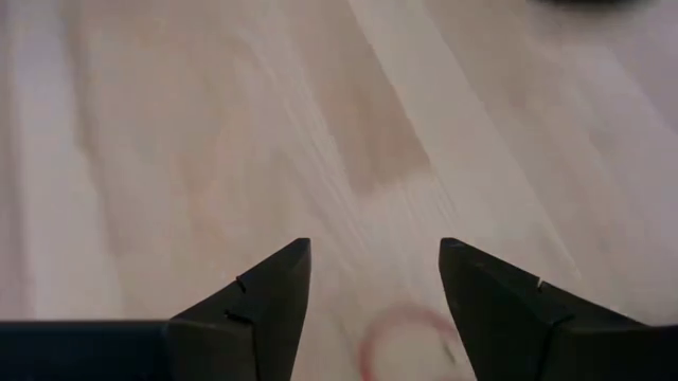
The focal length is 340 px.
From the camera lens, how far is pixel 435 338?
0.17 meters

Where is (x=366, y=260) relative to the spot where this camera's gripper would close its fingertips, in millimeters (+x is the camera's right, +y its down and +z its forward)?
(2, 17, 71)

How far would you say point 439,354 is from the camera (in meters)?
0.16

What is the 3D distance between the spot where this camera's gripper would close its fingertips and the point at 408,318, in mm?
79

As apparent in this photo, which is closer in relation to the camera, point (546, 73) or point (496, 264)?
point (496, 264)

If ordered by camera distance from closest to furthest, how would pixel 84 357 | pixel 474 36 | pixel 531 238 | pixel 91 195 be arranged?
pixel 84 357, pixel 531 238, pixel 91 195, pixel 474 36

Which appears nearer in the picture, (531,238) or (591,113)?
(531,238)

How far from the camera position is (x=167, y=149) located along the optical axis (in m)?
0.21

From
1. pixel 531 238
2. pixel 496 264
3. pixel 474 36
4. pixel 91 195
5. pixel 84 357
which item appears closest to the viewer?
pixel 84 357

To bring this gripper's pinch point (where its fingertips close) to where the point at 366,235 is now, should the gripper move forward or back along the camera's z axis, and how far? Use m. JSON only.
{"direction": "forward", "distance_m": 0.075}

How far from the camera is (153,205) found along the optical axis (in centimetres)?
19.6

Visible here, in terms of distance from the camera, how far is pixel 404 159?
198 millimetres

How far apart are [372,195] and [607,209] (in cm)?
12.6

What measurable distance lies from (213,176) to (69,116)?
10.9cm

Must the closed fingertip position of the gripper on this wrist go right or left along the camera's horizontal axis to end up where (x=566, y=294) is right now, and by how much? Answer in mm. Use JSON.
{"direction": "right", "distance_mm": 35}

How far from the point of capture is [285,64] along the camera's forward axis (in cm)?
22.3

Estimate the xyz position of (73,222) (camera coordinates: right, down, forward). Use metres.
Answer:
(-0.154, 0.017, 0.195)

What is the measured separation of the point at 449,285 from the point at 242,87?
18.0 centimetres

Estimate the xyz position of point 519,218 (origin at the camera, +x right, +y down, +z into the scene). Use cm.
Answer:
(9.6, 1.4, 18.3)

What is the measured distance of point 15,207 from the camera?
20.0 centimetres

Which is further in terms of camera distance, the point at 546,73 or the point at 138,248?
the point at 546,73

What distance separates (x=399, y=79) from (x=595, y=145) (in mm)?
119

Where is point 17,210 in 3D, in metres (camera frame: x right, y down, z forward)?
(-0.190, 0.010, 0.199)

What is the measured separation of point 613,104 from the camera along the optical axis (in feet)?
0.66

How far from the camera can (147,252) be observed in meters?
0.19

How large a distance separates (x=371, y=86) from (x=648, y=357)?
194 millimetres

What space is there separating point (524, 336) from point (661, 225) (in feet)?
0.57
